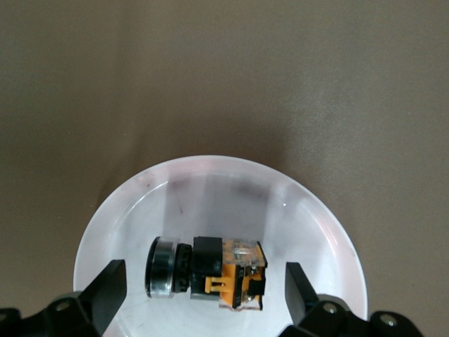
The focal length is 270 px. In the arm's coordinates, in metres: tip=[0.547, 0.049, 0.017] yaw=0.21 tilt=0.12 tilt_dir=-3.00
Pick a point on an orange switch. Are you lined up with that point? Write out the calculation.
Orange switch: at (208, 274)
Spot straight below the gripper: (208, 268)
Gap right in the picture ≈ 0.003 m
Gap up in the picture ≈ 0.004 m
Picture right, in the arm's axes = (cos(yaw), sin(yaw)) = (cos(0.21), sin(0.21)) = (0.978, 0.208)
Picture up, in the arm's axes = (-sin(yaw), cos(yaw)) = (-0.208, 0.978)
Move = gap right × picture right + gap up × picture up = 0.003 × (0.978, 0.208) + 0.004 × (-0.208, 0.978) = (0.002, 0.005) m
Goal = tip + move = (0.547, 0.049) + (0.002, 0.005) = (0.549, 0.054) m
Distance to move = √(0.002² + 0.005²) = 0.005 m
Lined up (within 0.02 m)? 0.005 < 0.02, so yes
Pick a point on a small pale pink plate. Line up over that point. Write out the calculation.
Small pale pink plate: at (126, 210)
Spot straight below the gripper: (208, 268)
Gap right in the picture ≈ -0.057 m
Gap up in the picture ≈ 0.031 m
Picture right, in the arm's axes = (cos(yaw), sin(yaw)) = (cos(0.21), sin(0.21)) = (0.978, 0.208)
Picture up, in the arm's axes = (-sin(yaw), cos(yaw)) = (-0.208, 0.978)
Move = gap right × picture right + gap up × picture up = -0.057 × (0.978, 0.208) + 0.031 × (-0.208, 0.978) = (-0.062, 0.018) m
Goal = tip + move = (0.547, 0.049) + (-0.062, 0.018) = (0.485, 0.067) m
Distance to move = √((-0.062)² + 0.018²) = 0.065 m
Lined up to begin with (within 0.02 m)? 0.065 ≥ 0.02, so no
